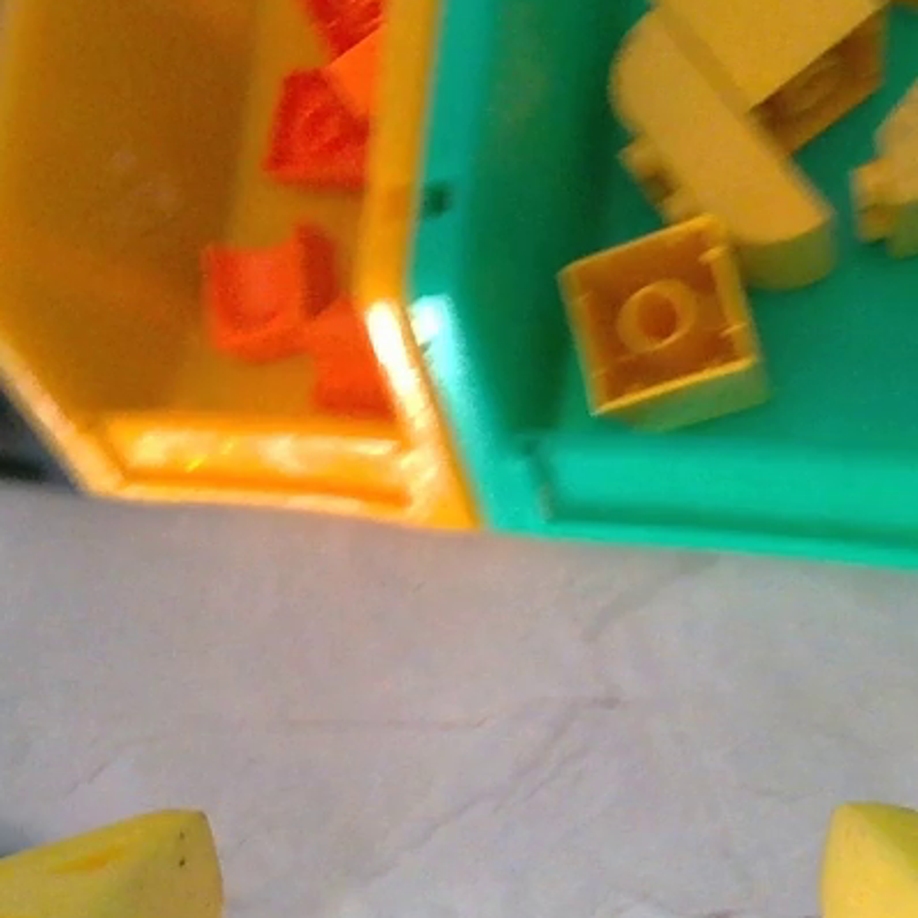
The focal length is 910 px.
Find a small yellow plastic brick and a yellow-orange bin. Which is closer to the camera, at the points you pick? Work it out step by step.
Small yellow plastic brick: pixel (658, 303), depth ≈ 18.1 cm
Yellow-orange bin: pixel (130, 81), depth ≈ 23.7 cm
Depths: 18.1 < 23.7
Answer: small yellow plastic brick
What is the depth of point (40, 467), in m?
0.26
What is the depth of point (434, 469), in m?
0.19
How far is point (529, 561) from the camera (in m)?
0.23
